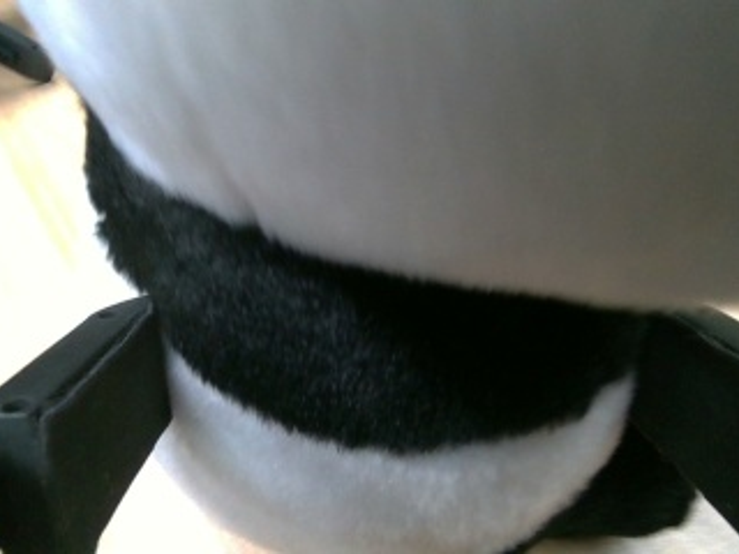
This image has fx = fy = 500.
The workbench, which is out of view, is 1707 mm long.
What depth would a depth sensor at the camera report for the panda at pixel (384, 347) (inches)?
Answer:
Depth: 2.7 inches.
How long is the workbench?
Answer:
1707 mm
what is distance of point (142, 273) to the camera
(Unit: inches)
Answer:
Roughly 3.2 inches.
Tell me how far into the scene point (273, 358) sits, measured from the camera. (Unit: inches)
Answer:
2.9 inches.
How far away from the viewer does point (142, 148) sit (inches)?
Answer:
That's 2.5 inches.
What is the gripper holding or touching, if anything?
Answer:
It has a soft black and white stuffed toy between its jaws.
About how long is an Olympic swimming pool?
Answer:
50 metres
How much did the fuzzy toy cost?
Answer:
Can't tell from the photo
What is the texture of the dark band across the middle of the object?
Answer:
Short and furry
